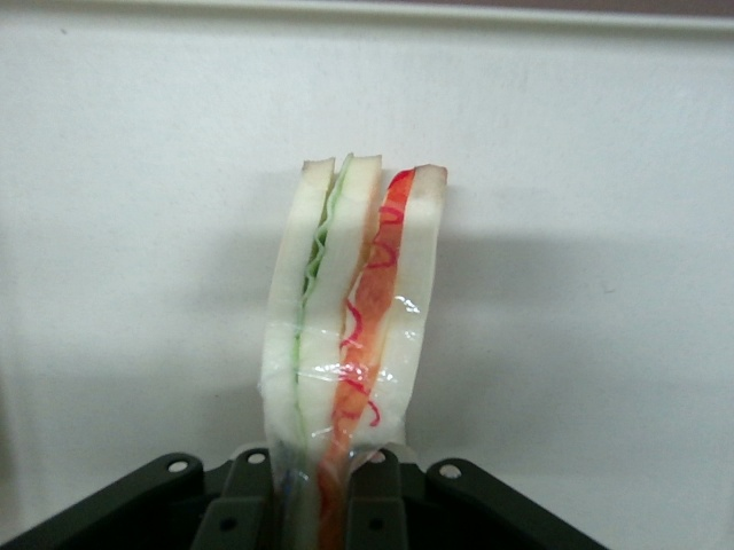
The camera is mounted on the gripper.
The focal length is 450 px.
depth to point (700, 127): 18.3 cm
farthest of the tray floor at pixel (138, 228) and point (279, 338): the tray floor at pixel (138, 228)
point (297, 68) distance to camera: 17.1 cm
point (424, 126) distance from lens: 17.8 cm
point (135, 227) distance from lens: 18.1 cm
farther from viewpoint point (637, 167) vs point (364, 193): point (637, 167)
straight-line distance point (297, 68) to the tray floor at pixel (138, 228): 9.1 cm
